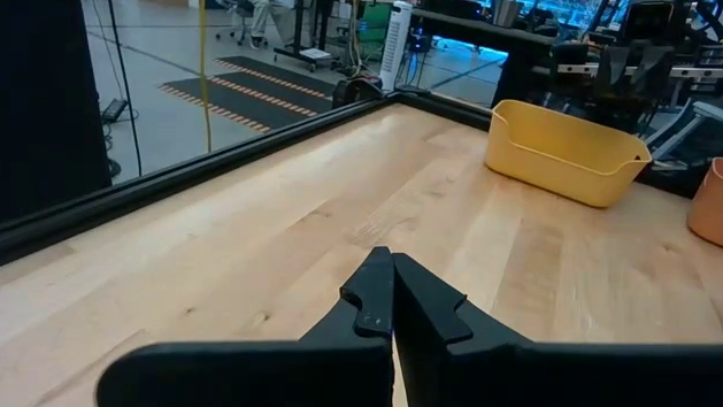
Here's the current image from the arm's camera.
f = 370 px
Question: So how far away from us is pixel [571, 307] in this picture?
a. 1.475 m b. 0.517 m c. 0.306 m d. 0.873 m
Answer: c.

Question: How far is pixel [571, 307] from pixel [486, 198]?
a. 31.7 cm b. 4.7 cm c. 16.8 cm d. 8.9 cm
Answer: c.

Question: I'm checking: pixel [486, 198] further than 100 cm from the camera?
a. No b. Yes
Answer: a.

